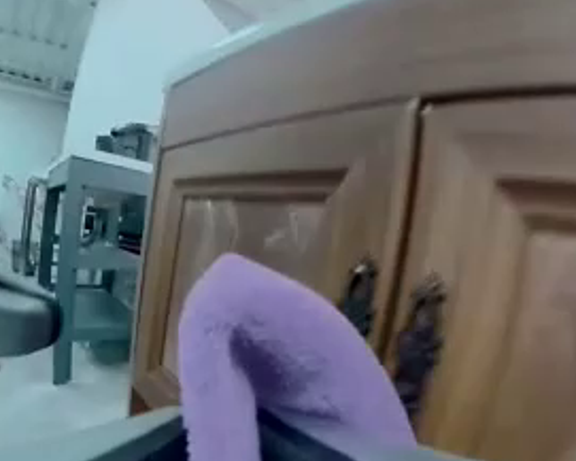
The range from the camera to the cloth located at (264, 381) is 8.8 cm.
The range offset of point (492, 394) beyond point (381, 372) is 2.4 cm.
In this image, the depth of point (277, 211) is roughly 22.7 cm.
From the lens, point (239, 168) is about 25.0 cm away.
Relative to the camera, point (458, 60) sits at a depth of 14.5 cm.
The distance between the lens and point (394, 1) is 16.9 cm.
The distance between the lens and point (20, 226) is 218.0 cm.
